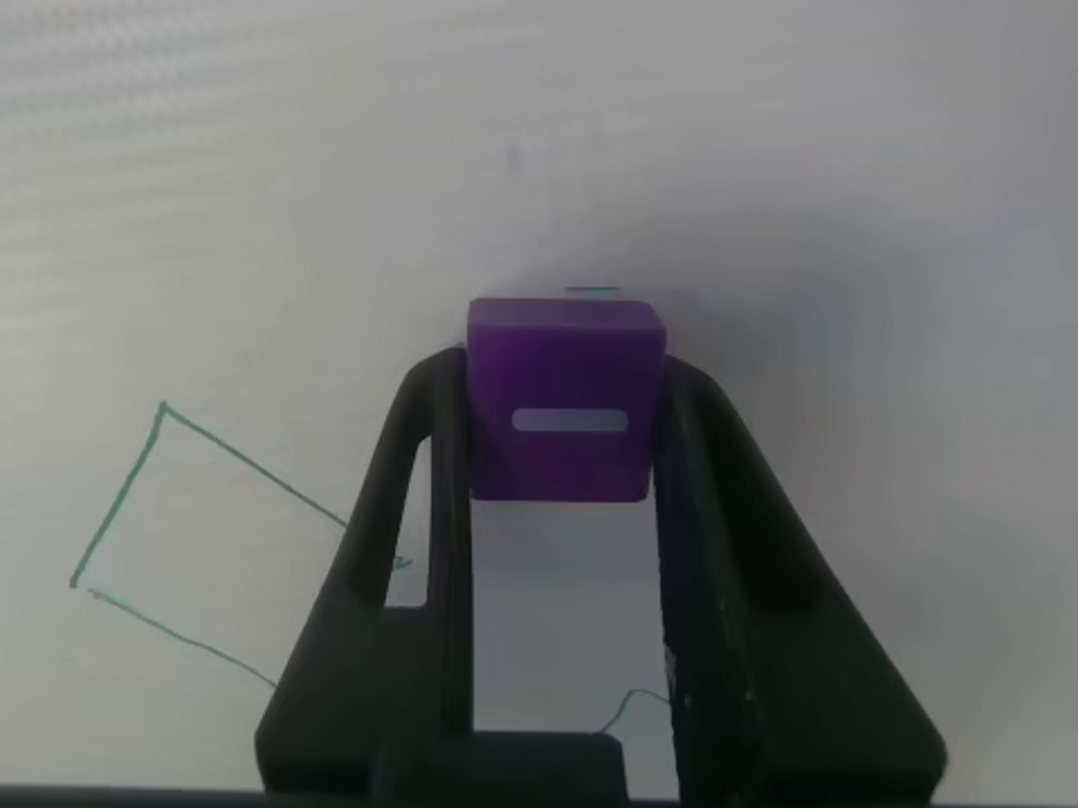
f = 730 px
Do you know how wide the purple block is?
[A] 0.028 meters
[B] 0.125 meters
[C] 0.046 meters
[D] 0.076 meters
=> A
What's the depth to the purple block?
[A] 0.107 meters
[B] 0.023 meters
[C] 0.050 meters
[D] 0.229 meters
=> A
